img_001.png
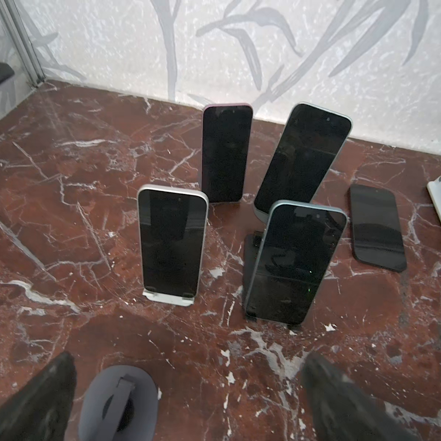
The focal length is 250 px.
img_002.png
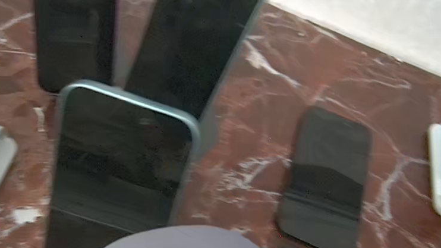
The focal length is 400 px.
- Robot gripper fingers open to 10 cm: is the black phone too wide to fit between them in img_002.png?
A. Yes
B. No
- B
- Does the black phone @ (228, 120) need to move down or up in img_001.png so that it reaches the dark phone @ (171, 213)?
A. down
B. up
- A
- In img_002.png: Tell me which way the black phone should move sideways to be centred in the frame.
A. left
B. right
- A
